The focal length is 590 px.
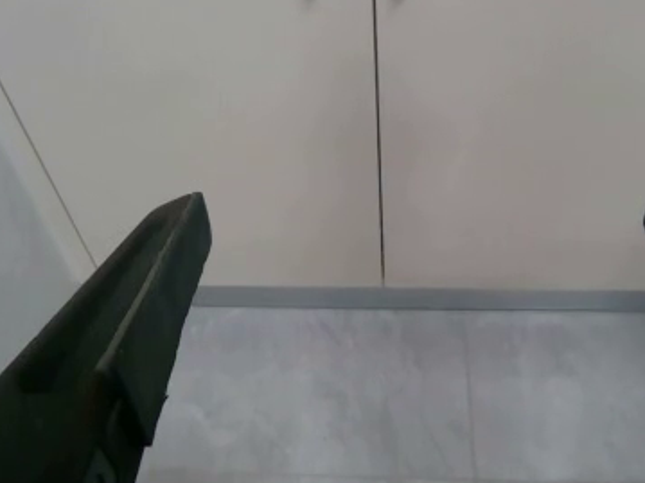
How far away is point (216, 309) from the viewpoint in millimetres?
989

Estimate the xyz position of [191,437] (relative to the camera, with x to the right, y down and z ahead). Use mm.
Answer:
(-184, 279, 853)

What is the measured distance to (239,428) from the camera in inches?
33.62

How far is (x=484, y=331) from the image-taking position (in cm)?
91.7

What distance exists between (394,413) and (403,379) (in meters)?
0.056

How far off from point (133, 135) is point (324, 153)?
0.217 metres

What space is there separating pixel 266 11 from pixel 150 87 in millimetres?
160

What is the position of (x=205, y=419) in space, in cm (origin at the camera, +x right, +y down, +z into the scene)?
(-16.7, 25.9, 86.9)

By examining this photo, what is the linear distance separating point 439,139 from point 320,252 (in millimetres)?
246

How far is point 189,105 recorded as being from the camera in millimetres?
650

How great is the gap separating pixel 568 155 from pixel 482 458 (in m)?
0.431

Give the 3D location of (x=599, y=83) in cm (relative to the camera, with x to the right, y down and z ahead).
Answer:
(28.8, -16.5, 57.5)

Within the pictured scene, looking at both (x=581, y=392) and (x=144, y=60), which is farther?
(x=581, y=392)

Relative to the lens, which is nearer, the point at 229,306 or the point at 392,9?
the point at 392,9

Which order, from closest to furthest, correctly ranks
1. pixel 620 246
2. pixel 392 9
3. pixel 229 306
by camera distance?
pixel 392 9 → pixel 620 246 → pixel 229 306

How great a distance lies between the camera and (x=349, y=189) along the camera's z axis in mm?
717

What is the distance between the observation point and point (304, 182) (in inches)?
28.20

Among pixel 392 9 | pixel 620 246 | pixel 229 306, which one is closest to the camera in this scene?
pixel 392 9

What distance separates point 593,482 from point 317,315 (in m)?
0.480

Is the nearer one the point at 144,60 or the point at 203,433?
the point at 144,60

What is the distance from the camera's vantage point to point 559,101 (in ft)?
1.954

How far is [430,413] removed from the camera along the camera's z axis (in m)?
0.840

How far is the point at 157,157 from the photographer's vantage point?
0.707m
